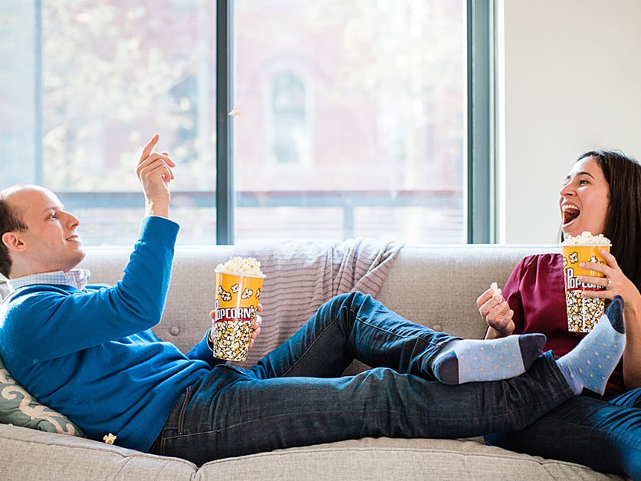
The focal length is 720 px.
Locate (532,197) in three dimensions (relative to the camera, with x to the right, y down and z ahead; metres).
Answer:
(0.83, -0.17, 2.77)

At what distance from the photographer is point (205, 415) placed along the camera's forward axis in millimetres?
1603

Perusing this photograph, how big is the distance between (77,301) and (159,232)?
0.23 metres

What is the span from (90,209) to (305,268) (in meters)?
1.36

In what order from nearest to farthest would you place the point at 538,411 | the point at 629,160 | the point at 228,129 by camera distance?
the point at 538,411 → the point at 629,160 → the point at 228,129

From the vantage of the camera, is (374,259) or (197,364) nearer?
(197,364)

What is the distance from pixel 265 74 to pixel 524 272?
177 centimetres

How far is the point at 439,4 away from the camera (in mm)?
3065

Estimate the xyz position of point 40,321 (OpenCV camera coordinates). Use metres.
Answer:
(-0.61, 0.17, 1.57)

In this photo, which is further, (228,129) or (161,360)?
(228,129)

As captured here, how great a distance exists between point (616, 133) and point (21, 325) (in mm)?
2242

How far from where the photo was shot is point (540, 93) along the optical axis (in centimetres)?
276

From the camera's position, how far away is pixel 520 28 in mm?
2766

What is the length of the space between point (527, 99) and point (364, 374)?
158cm

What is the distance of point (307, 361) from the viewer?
1827 mm

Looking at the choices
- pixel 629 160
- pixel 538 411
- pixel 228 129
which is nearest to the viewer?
pixel 538 411

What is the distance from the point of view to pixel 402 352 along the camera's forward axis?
1681mm

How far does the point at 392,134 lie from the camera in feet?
10.7

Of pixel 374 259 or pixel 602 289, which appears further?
pixel 374 259

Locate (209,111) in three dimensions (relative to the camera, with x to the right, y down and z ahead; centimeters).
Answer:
(-47, -54, 302)

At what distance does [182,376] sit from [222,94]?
4.90 feet

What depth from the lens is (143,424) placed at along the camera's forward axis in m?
1.60

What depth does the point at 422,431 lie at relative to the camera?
1579 mm
